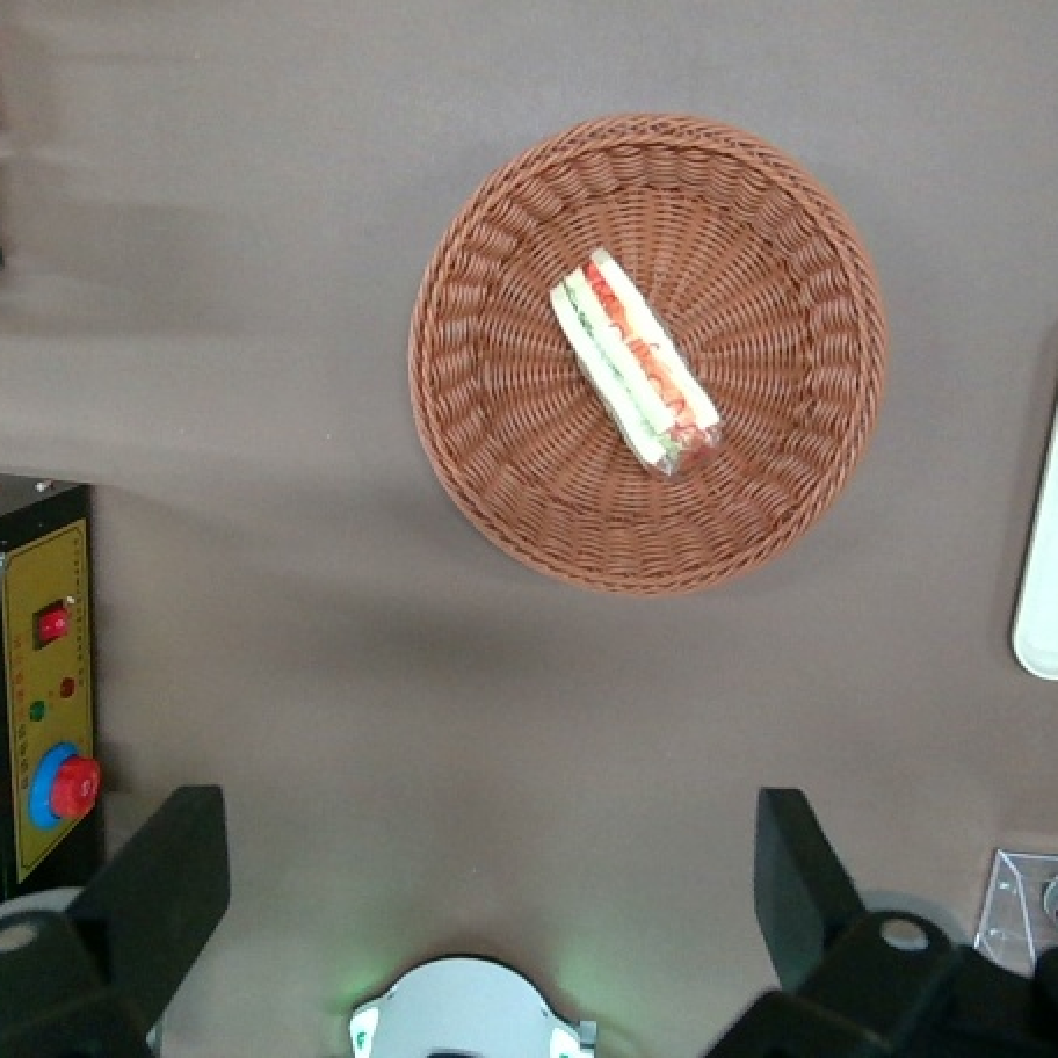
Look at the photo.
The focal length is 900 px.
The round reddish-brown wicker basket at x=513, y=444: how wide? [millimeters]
289 mm

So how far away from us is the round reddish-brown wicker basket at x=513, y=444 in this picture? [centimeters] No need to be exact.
61 cm

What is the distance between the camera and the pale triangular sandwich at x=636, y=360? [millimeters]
514 mm

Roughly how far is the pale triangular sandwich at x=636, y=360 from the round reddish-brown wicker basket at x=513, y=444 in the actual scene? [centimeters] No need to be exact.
13 cm

